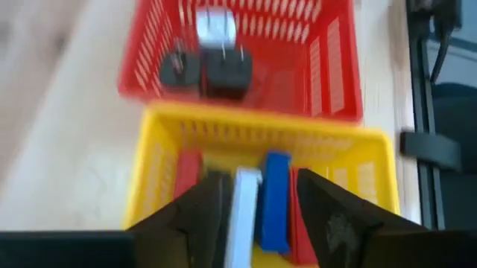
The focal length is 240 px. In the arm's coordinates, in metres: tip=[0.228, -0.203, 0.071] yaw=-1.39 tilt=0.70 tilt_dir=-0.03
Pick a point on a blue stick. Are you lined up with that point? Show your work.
Blue stick: pixel (275, 202)
Going straight down, the gripper lands at: (235, 195)
Offset right in the image ≈ 0.018 m
Offset up in the image ≈ -0.007 m
Image right, in the arm's axes = (cos(yaw), sin(yaw)) = (cos(-1.39), sin(-1.39)) = (0.180, -0.984)
Image up, in the arm's axes = (-sin(yaw), cos(yaw)) = (0.984, 0.180)
Move = offset right * image right + offset up * image up = 0.018 * (0.180, -0.984) + (-0.007) * (0.984, 0.180) = (-0.004, -0.019) m
Goal = tip + move = (0.228, -0.203) + (-0.004, -0.019) = (0.224, -0.222) m
Distance to move = sqrt((-0.004)^2 + (-0.019)^2) = 0.019 m
Lined up (within 0.02 m)? 0.019 < 0.02, so yes
